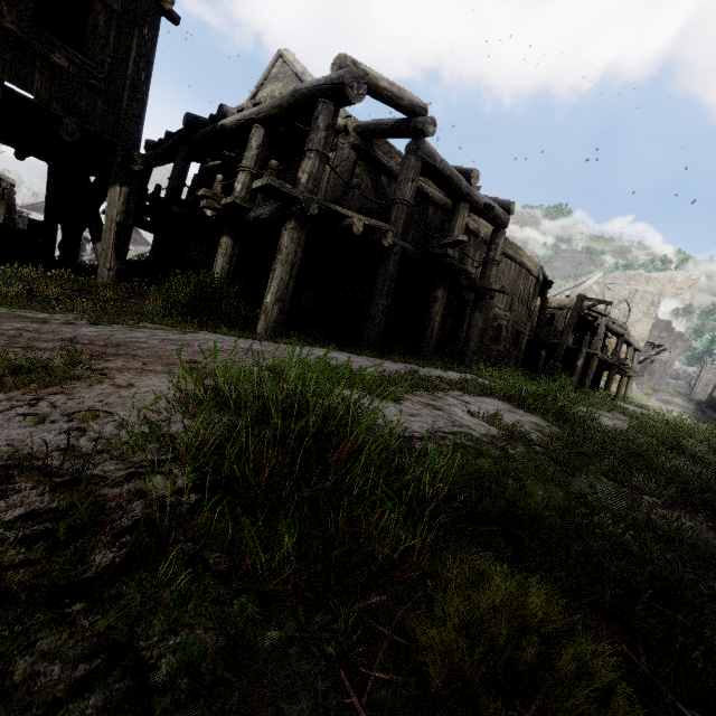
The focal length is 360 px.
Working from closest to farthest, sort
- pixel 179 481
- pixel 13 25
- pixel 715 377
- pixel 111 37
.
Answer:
pixel 179 481 < pixel 13 25 < pixel 111 37 < pixel 715 377

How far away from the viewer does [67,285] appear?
6488 mm

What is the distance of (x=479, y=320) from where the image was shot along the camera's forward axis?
1110cm

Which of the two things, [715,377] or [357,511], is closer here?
[357,511]

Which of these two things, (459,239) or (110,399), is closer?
(110,399)

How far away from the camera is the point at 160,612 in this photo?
1130 millimetres

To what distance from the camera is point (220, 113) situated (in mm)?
9266

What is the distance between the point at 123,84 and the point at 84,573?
8568mm

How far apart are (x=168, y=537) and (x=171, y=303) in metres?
6.29

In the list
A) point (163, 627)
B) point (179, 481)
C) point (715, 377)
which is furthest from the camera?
point (715, 377)

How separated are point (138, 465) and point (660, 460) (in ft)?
22.5

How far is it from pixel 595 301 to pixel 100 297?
19487mm

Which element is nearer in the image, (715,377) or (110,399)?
(110,399)

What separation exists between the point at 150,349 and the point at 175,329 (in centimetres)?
92

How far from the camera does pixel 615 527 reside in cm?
268

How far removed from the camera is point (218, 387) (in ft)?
8.45

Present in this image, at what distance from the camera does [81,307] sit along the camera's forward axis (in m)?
4.87

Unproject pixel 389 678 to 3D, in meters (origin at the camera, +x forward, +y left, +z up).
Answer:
(1.23, -0.11, -1.10)

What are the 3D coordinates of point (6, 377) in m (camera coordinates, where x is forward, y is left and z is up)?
(2.22, 2.19, -0.12)

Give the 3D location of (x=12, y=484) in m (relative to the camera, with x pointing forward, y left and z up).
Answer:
(1.38, 1.33, -0.49)

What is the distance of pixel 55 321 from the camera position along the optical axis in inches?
142

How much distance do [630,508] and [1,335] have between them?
5.74 m

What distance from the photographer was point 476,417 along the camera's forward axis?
13.9 ft
